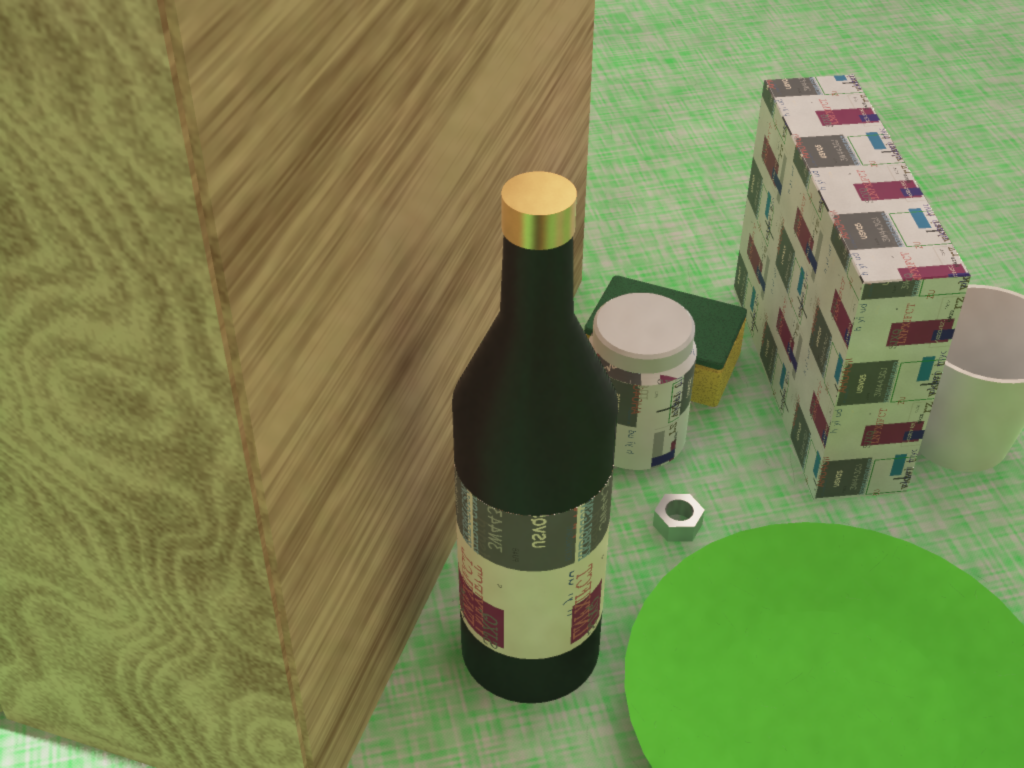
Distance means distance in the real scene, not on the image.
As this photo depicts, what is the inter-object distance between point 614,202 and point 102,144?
0.672 m

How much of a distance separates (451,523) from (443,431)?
81mm

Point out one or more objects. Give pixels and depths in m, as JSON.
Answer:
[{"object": "bottle", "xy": [533, 464], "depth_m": 0.593}, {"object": "cup", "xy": [973, 402], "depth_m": 0.791}]

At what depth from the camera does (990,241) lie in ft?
3.326

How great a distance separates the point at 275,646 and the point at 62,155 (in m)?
0.240

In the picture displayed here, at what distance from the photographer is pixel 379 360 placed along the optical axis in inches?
23.58

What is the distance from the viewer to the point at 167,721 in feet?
2.139

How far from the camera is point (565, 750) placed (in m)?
0.698

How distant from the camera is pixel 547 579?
0.648 meters

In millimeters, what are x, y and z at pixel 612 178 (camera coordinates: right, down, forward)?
(80, -163, 1073)

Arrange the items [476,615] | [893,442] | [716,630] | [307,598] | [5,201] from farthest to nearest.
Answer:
[893,442]
[716,630]
[476,615]
[307,598]
[5,201]

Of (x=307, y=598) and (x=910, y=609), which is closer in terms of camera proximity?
(x=307, y=598)

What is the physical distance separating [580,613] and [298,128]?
1.028 feet

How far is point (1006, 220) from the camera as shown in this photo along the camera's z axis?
40.67 inches

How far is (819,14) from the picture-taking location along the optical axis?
1269mm

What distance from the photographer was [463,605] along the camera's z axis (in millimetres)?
699

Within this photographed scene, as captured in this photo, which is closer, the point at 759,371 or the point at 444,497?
the point at 444,497

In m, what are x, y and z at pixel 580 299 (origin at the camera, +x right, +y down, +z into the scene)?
(0.049, -0.060, 0.963)
